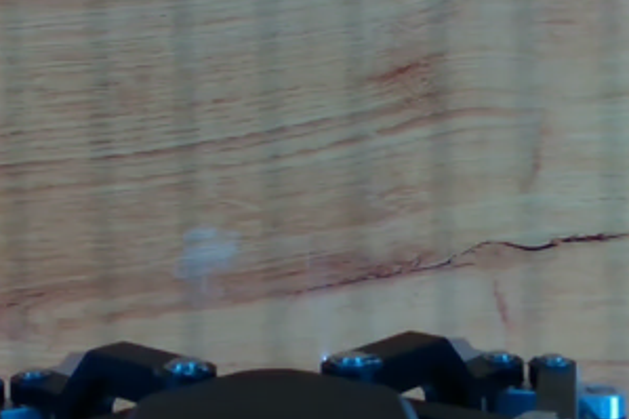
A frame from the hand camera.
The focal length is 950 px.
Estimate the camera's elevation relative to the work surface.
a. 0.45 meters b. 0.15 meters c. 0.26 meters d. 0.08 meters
a
